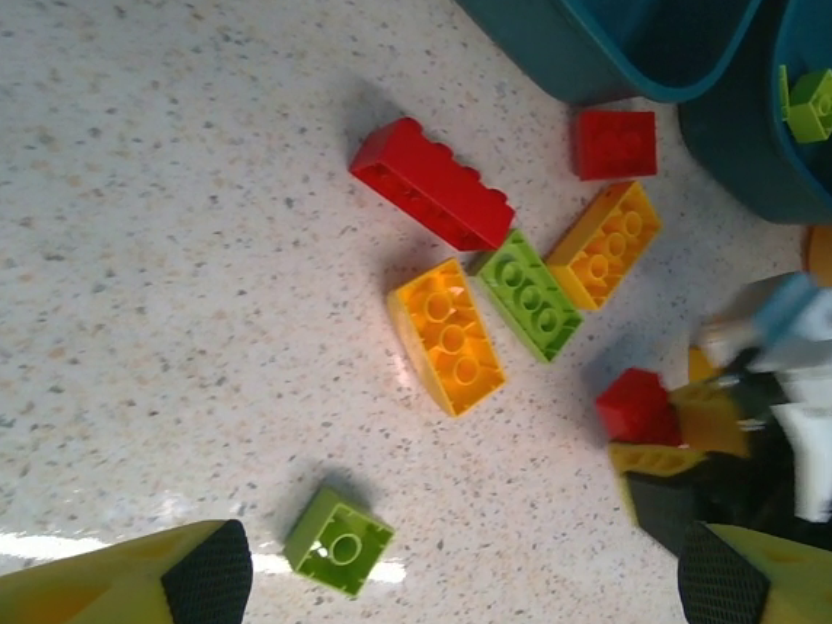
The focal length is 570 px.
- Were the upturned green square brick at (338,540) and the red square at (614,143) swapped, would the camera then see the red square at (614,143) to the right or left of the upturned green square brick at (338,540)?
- Left.
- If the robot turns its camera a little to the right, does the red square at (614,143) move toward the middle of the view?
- Yes.
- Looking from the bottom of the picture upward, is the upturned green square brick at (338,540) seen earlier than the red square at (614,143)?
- Yes.
